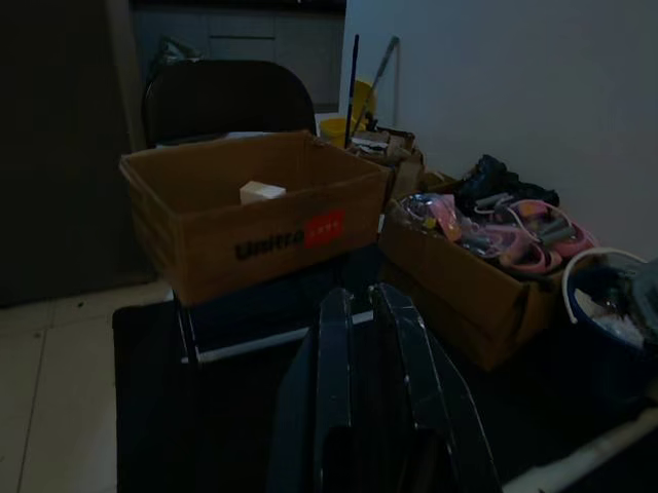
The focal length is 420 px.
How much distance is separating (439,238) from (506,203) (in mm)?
231

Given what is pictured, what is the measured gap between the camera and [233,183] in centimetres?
95.6

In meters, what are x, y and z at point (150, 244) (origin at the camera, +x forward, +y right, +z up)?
(0.770, -0.335, 0.001)

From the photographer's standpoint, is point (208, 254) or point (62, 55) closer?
point (208, 254)

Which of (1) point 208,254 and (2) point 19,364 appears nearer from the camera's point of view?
(1) point 208,254

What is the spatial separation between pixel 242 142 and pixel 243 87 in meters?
0.140

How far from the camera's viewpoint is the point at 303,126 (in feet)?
3.382

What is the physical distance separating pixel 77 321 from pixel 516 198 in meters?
1.263

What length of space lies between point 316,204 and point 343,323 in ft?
2.162

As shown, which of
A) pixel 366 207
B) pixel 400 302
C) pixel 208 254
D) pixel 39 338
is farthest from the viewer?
pixel 39 338

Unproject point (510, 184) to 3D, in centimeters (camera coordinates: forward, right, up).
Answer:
(125.0, 52.4, 18.2)

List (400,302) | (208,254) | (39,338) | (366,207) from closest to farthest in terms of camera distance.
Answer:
(400,302)
(208,254)
(366,207)
(39,338)

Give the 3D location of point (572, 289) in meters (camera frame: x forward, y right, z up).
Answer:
(0.970, 0.549, -0.100)

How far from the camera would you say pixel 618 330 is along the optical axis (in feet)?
3.015

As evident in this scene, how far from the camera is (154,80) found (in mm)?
893

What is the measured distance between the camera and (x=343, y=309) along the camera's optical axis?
0.301 feet

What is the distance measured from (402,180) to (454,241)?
501 millimetres

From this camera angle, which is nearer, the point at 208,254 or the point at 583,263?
the point at 208,254

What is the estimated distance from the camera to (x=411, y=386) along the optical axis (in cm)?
7.1

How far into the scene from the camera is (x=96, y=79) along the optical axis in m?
1.007

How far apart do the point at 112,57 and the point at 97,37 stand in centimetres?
4.8

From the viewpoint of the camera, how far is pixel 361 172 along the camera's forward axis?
2.918 feet

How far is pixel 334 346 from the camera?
79 mm
